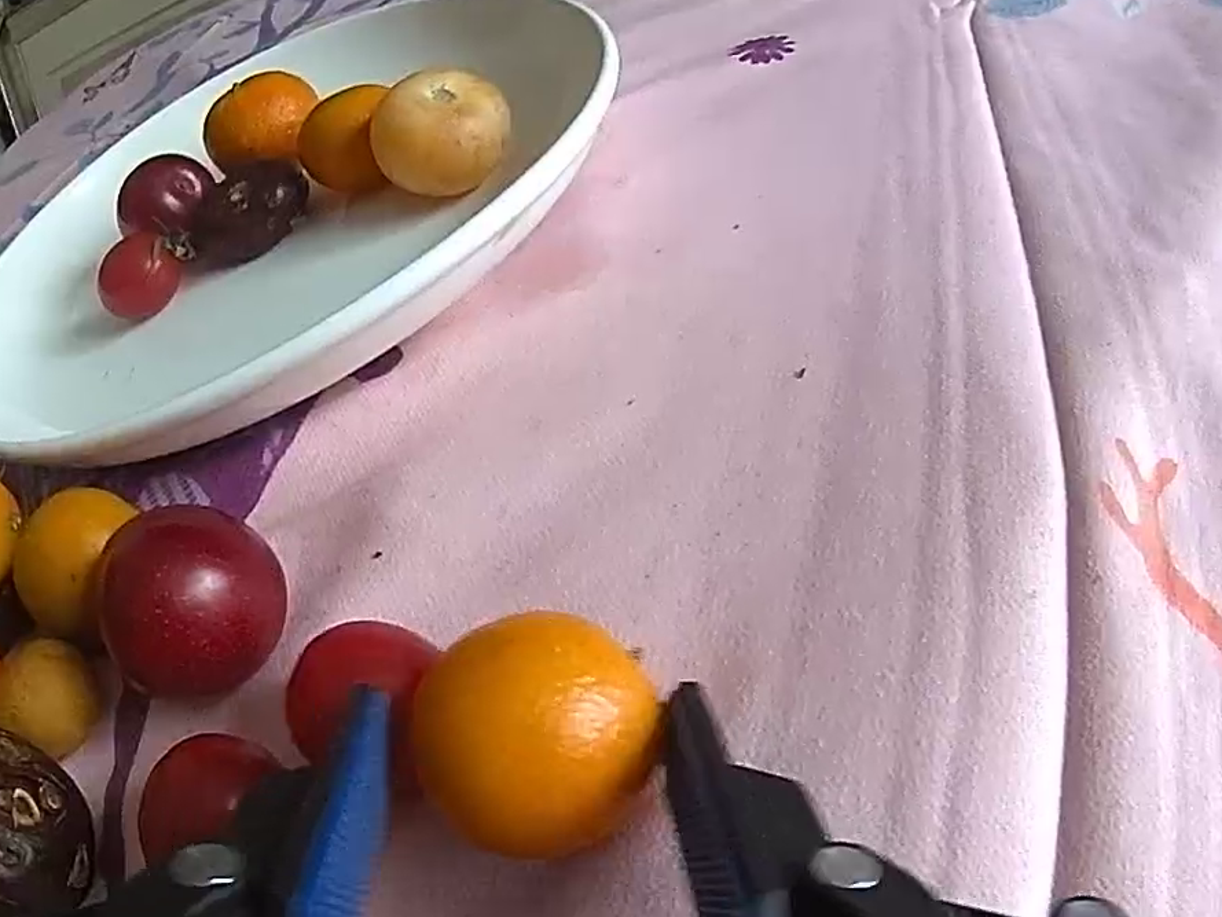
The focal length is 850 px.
Q: Which way along the image's horizontal axis does the yellow fruit at [61, 545] need to go to meet the orange at [535, 719]? Select left or right.
A) right B) left
A: A) right
Q: Looking at the white plate at [46, 378], would the yellow fruit at [61, 545] have to come closer to the camera or go farther from it to end up there?
A) farther B) closer
A: A) farther
Q: Is the orange at [535, 719] under 20 mm wide?
A) Yes B) No
A: B) No
Q: In the wrist camera image, does the orange at [535, 719] need to be moved right or left to be at the white plate at [46, 378]?
A) right B) left
A: B) left
Q: Which way, up or down in the image, would the yellow fruit at [61, 545] have to slide to end up at the orange at [535, 719]?
A) down B) up
A: A) down
Q: With the white plate at [46, 378] as the destination, does the orange at [535, 719] travel closer to the camera or farther from the camera?
A) closer B) farther
A: B) farther
Q: Compared with the white plate at [46, 378], is the yellow fruit at [61, 545] down or up in the picture?
A) up B) down
A: B) down
